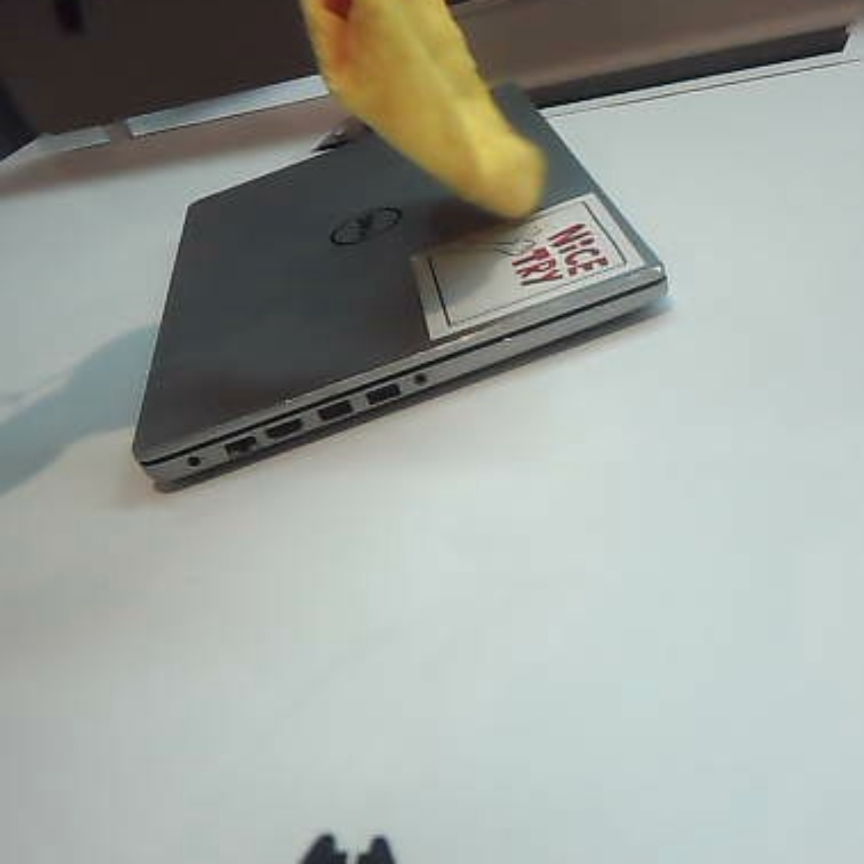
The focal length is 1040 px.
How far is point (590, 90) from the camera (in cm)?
69.2
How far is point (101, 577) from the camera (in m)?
0.397
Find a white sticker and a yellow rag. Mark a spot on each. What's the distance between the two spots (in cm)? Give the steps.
White sticker: pixel (497, 273), depth ≈ 45.2 cm
Yellow rag: pixel (389, 44), depth ≈ 41.9 cm
Difference across the image ≈ 9.6 cm
Depth difference = 45.2 - 41.9 = 3.3 cm
Total distance = sqrt(difference across the image^2 + depth difference^2) = sqrt(9.6^2 + 3.3^2) = 10.2 cm
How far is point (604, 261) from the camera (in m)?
0.431
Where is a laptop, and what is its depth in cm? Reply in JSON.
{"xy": [339, 286], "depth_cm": 49.7}
